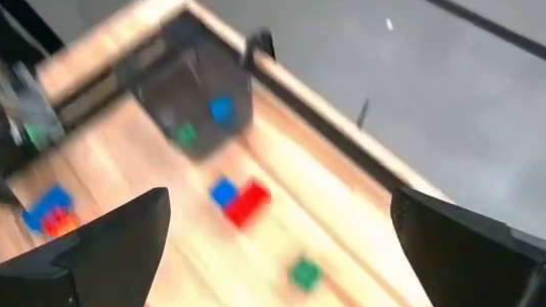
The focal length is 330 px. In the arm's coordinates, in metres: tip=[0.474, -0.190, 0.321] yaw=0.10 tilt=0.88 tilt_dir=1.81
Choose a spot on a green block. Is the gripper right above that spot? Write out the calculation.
Green block: pixel (305, 274)
Going straight down, the gripper lands at: (308, 292)
Offset right in the image ≈ 0.000 m
Offset up in the image ≈ 0.018 m
Image right, in the arm's axes = (cos(yaw), sin(yaw)) = (cos(0.10), sin(0.10)) = (0.995, 0.100)
Image up, in the arm's axes = (-sin(yaw), cos(yaw)) = (-0.100, 0.995)
Move = offset right × image right + offset up × image up = 0.000 × (0.995, 0.100) + 0.018 × (-0.100, 0.995) = (-0.002, 0.018) m
New position = tip + move = (0.474, -0.190) + (-0.002, 0.018) = (0.472, -0.172) m
Distance to move = √((-0.002)² + 0.018²) = 0.018 m
Lined up (within 0.02 m)? 0.018 < 0.02, so yes
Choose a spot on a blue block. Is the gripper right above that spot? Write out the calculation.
Blue block: pixel (222, 113)
Going straight down, the gripper lands at: (308, 292)
Offset right in the image ≈ -0.102 m
Offset up in the image ≈ 0.236 m
Image right, in the arm's axes = (cos(yaw), sin(yaw)) = (cos(0.10), sin(0.10)) = (0.995, 0.100)
Image up, in the arm's axes = (-sin(yaw), cos(yaw)) = (-0.100, 0.995)
Move = offset right × image right + offset up × image up = -0.102 × (0.995, 0.100) + 0.236 × (-0.100, 0.995) = (-0.125, 0.225) m
New position = tip + move = (0.474, -0.190) + (-0.125, 0.225) = (0.349, 0.035) m
Distance to move = √((-0.125)² + 0.225²) = 0.257 m
Lined up (within 0.02 m)? 0.257 ≥ 0.02, so no
